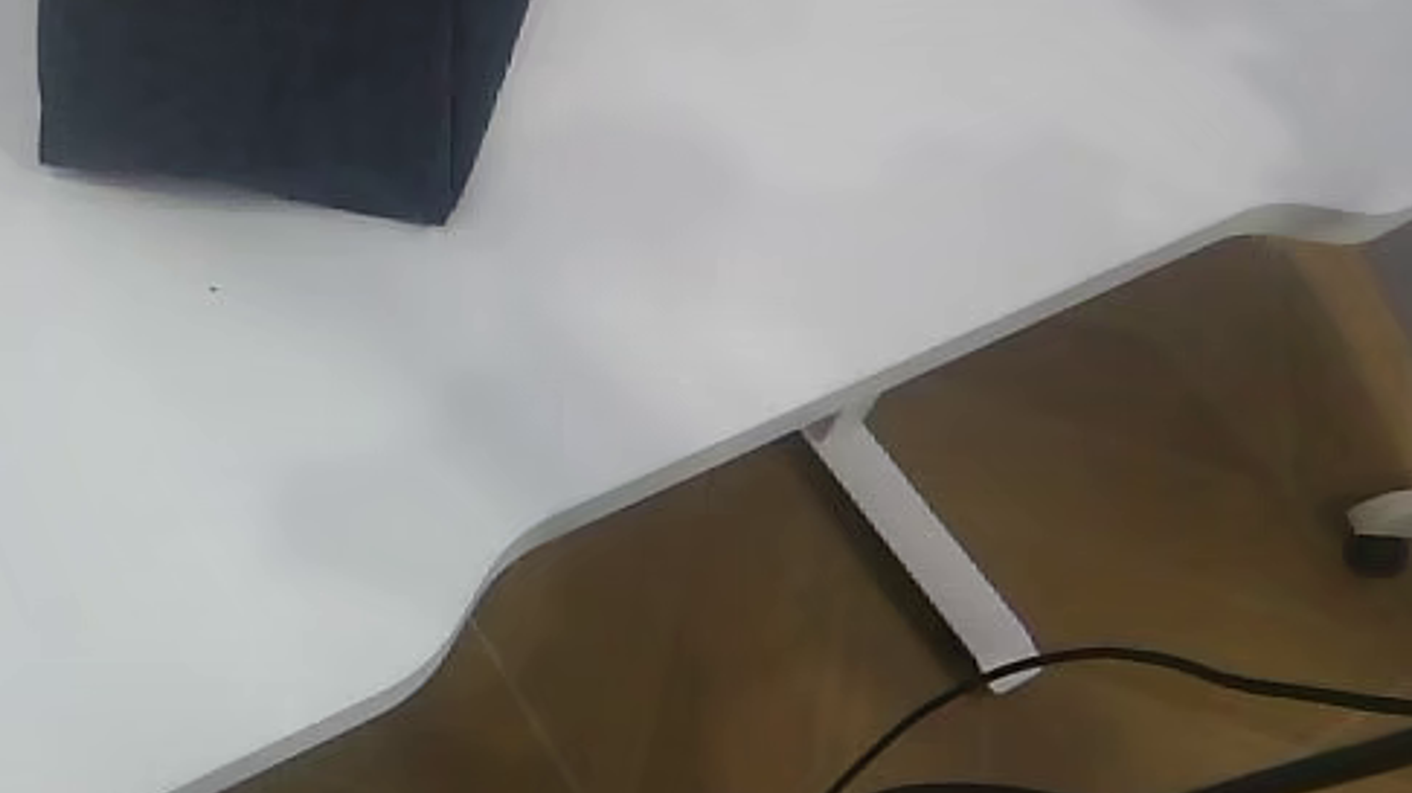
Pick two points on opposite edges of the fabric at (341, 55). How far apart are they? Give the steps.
True size ≈ 12.1 cm
Opposite edges: (39, 55), (509, 55)
Apparent size = 509 − 39 = 470 px
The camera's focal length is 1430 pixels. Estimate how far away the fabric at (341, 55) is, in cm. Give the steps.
Depth = focal length × true size / apparent size = 1430 × 12.1 / 470 = 36.8 cm
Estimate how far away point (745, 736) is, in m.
1.09
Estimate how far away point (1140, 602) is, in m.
1.24
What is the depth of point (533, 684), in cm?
107.2
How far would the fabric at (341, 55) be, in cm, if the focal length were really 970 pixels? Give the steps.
Depth = focal length × true size / apparent size = 970 × 12.1 / 470 = 25.0 cm
